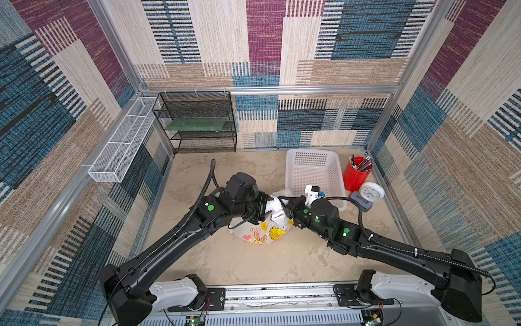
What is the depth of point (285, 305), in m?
0.74
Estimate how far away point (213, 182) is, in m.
0.68
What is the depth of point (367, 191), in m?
0.98
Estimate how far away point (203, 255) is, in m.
0.85
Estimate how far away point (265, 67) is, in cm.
89.5
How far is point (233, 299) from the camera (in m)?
0.76
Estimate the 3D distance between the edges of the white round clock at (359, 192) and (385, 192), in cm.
10.7
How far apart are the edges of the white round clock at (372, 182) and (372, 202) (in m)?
0.11
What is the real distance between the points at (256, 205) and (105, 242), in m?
0.59
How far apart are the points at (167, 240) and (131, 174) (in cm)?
61.1
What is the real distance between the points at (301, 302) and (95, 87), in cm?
104.5
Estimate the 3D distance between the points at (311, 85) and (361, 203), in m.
0.60
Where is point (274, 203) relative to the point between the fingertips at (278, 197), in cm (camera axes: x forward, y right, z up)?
-5.0, -1.7, -1.2
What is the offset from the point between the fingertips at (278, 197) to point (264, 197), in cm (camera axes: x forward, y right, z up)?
-10.5, -5.0, 1.4
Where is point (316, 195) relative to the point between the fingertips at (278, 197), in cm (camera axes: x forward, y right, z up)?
-3.5, 12.7, 1.3
